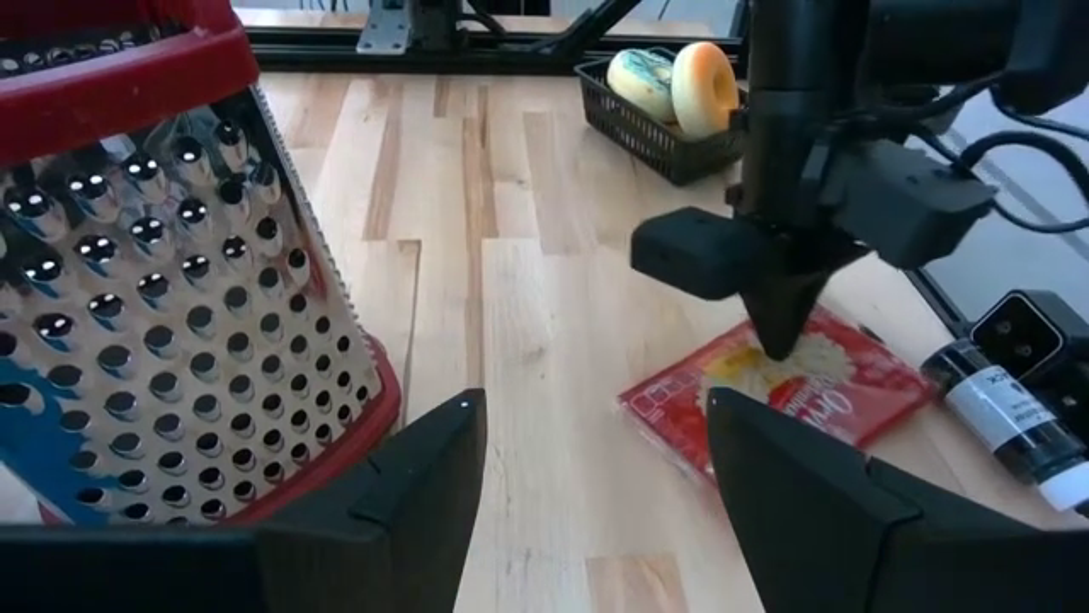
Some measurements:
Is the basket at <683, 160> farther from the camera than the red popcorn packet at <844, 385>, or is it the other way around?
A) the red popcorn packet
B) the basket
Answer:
B
